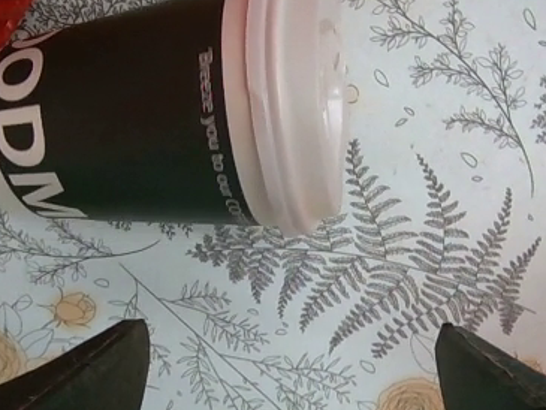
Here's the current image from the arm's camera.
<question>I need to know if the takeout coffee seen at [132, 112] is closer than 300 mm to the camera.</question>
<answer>yes</answer>
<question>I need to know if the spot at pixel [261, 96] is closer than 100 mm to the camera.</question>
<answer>no</answer>
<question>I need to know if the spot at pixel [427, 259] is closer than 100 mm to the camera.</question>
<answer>no</answer>
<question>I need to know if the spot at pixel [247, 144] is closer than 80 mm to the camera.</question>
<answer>no</answer>
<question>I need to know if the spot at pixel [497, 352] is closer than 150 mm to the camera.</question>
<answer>yes</answer>
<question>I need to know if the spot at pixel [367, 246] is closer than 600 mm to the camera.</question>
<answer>yes</answer>
